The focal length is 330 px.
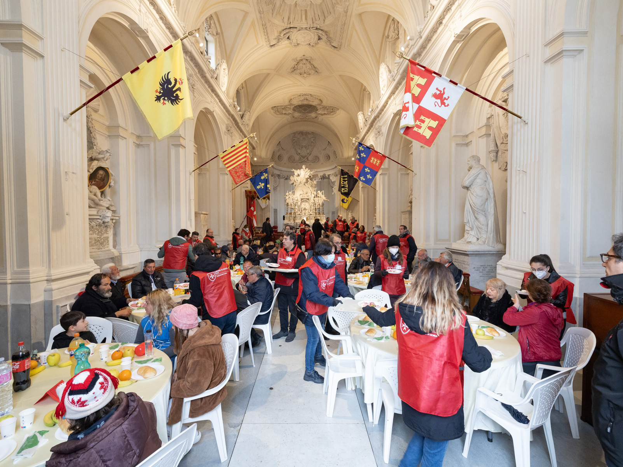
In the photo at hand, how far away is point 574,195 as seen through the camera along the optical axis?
14.4 ft

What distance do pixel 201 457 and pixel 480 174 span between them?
22.6ft

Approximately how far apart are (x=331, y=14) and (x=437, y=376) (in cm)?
1498

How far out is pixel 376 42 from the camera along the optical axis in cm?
1383

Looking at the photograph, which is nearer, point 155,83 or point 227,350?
point 227,350

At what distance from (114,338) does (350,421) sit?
283cm

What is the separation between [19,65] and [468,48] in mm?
8300

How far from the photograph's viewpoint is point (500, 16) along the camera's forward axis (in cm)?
571

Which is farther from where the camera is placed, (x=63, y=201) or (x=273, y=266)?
(x=273, y=266)

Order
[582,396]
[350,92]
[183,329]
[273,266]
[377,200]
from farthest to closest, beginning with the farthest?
[350,92]
[377,200]
[273,266]
[582,396]
[183,329]

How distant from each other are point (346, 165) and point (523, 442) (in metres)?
24.1

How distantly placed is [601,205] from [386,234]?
10263mm

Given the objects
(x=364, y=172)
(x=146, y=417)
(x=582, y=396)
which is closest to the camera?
(x=146, y=417)

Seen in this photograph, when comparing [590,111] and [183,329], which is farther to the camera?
[590,111]

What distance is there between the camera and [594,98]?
4.32m

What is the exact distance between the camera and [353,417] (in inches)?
128

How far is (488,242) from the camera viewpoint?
6943mm

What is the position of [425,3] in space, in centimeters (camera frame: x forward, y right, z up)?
(930, 320, 650)

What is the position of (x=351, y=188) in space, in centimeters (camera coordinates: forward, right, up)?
(1735, 210, 240)

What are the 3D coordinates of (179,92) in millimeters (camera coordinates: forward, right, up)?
(4678, -1899, 2035)

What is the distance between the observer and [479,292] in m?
6.35

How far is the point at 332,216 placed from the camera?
88.1ft

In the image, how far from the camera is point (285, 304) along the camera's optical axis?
585 cm
